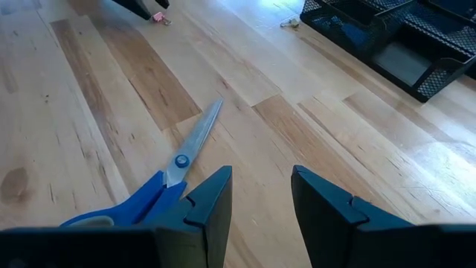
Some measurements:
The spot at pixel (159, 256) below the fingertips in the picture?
yep
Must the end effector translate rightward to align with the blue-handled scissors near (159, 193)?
nope
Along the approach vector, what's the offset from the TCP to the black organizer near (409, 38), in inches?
10.6 in
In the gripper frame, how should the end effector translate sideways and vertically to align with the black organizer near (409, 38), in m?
right 0.224 m; up 0.064 m
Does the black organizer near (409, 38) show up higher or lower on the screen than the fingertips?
higher
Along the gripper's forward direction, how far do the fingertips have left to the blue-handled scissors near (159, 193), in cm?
5.4 cm
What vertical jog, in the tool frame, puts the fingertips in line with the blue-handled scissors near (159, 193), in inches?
down 1.8 in
